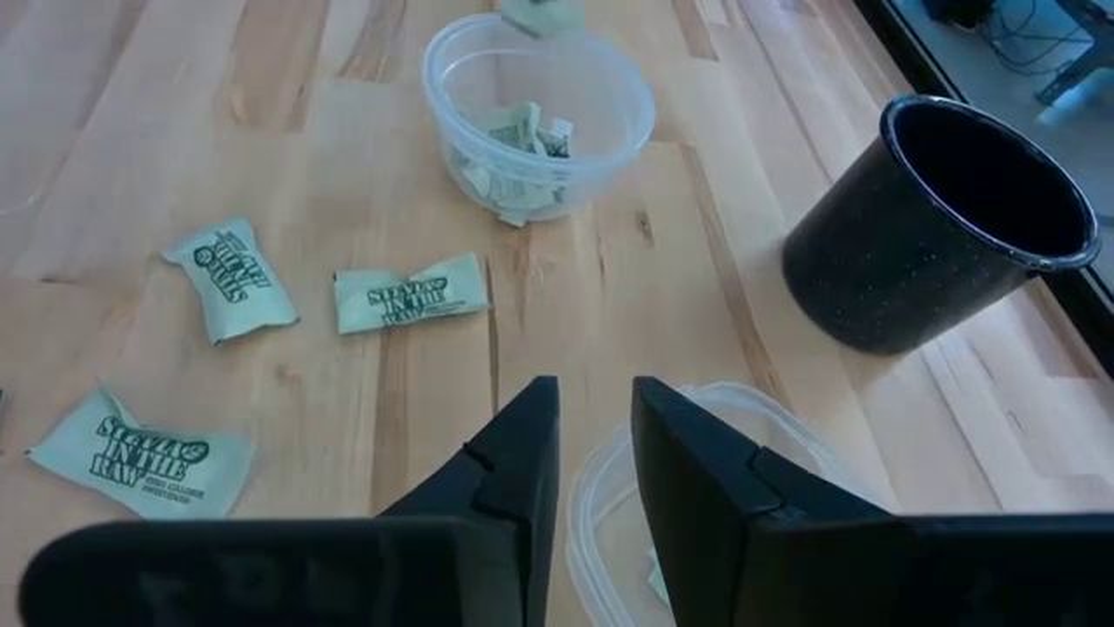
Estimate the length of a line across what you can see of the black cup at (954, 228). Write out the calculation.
Actual size ≈ 12.1 cm
Opposite edges: (864, 349), (1023, 137)
Size in the image = sqrt((1023 - 864)^2 + (349 - 137)^2) = 265 px
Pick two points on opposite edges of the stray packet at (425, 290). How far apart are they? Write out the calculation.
Actual size ≈ 6.1 cm
Opposite edges: (336, 304), (484, 282)
Size in the image = sqrt((484 - 336)^2 + (304 - 282)^2) = 150 px
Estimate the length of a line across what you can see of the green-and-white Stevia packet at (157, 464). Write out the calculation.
Actual size ≈ 6.0 cm
Opposite edges: (56, 428), (239, 494)
Size in the image = sqrt((239 - 56)^2 + (494 - 428)^2) = 195 px
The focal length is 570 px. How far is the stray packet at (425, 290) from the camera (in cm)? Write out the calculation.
Depth = focal length * actual size / size in the image = 570 * 6.1 / 150 = 23.2 cm
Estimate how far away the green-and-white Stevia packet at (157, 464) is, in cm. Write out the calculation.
Depth = focal length * actual size / size in the image = 570 * 6.0 / 195 = 17.5 cm
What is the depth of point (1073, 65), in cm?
265.6
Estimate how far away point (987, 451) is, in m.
0.27
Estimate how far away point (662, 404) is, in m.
0.09
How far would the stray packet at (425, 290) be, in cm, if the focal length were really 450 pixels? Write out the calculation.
Depth = focal length * actual size / size in the image = 450 * 6.1 / 150 = 18.3 cm
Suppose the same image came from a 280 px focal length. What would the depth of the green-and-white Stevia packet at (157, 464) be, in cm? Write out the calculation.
Depth = focal length * actual size / size in the image = 280 * 6.0 / 195 = 8.6 cm
